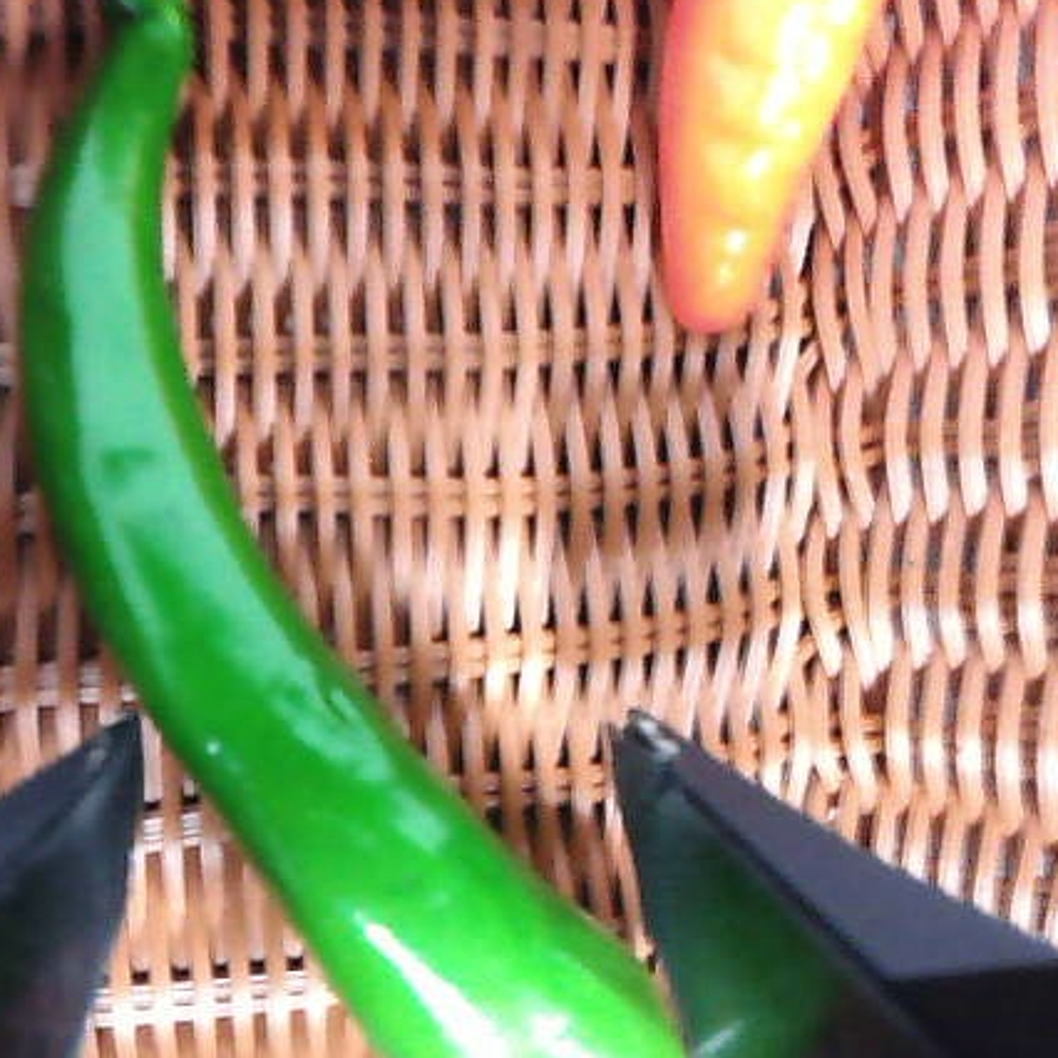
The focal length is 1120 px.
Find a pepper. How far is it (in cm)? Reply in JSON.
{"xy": [773, 1], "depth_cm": 14.9}
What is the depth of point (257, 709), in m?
0.134
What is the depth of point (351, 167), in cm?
16.6
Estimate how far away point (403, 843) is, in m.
0.134
